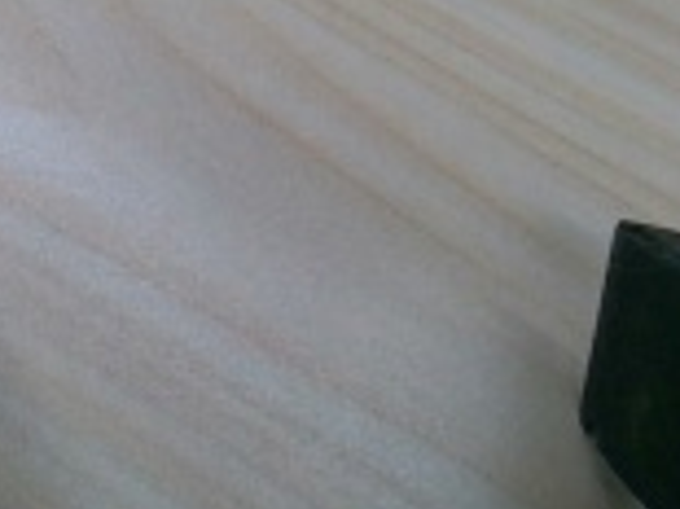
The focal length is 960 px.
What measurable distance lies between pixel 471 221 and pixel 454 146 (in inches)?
0.41

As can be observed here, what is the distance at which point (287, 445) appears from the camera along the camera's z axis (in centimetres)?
10.4

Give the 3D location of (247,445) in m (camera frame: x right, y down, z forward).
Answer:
(-0.010, 0.020, 0.103)

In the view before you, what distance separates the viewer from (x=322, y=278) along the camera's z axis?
4.47 inches

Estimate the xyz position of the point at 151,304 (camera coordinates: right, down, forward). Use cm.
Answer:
(-2.2, 0.6, 10.8)

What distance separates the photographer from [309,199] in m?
0.118

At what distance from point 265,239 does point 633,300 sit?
42 mm

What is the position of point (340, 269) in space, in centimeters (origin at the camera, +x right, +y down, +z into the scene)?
(0.0, 0.2, 11.5)

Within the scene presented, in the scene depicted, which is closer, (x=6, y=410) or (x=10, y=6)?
(x=6, y=410)

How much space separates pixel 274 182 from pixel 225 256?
0.012m

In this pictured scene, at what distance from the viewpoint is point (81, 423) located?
0.100 meters

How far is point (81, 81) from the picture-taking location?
119 mm

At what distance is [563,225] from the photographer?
0.123m

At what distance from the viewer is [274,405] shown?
0.347ft

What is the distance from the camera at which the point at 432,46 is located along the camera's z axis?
0.432 feet

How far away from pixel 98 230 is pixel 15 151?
0.050 ft

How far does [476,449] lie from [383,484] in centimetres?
1.1

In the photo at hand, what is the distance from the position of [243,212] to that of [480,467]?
38mm

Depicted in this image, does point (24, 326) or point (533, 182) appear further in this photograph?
point (533, 182)

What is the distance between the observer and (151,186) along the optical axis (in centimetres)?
11.4
